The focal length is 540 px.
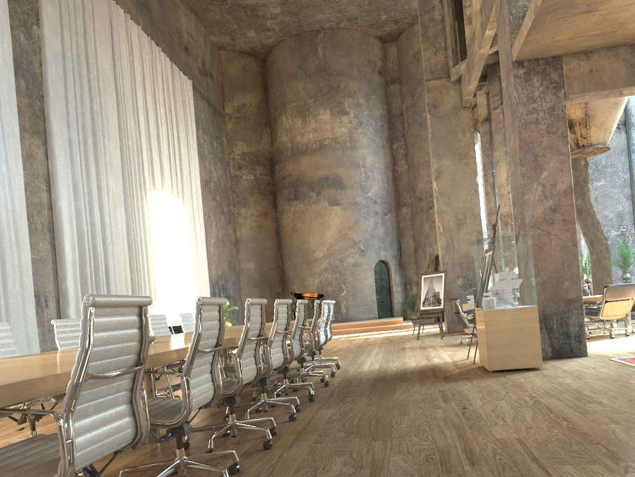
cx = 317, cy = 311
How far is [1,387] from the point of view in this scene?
1657 mm

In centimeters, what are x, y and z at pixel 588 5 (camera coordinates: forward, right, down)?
(577, 287, -324)

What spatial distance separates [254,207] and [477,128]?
9.47 meters

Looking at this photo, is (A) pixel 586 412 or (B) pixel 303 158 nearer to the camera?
(A) pixel 586 412

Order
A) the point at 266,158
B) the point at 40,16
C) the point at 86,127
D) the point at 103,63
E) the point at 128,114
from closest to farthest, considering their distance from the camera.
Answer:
the point at 40,16, the point at 86,127, the point at 103,63, the point at 128,114, the point at 266,158

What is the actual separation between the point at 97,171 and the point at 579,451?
11.2m

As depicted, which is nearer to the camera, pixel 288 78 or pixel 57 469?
pixel 57 469

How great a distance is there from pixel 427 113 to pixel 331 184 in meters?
7.16

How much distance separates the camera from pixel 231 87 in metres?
21.9

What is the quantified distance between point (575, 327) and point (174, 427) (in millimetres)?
5868

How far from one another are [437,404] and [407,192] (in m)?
18.7

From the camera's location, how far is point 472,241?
45.5 feet

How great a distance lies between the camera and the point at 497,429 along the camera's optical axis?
3.65 metres

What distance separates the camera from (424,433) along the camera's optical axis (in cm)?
373

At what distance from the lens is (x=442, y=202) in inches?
550

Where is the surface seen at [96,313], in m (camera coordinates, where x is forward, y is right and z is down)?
(1.85, -0.75, 0.00)

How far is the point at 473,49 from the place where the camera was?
11.5 meters

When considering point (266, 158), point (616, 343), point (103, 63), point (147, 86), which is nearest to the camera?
point (616, 343)

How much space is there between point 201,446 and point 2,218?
6772mm

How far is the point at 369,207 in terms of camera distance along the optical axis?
2112 cm

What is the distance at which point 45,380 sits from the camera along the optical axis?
1.86m

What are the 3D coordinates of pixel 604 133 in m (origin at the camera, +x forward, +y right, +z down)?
(10.94, 5.77, -3.59)

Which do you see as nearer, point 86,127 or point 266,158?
point 86,127
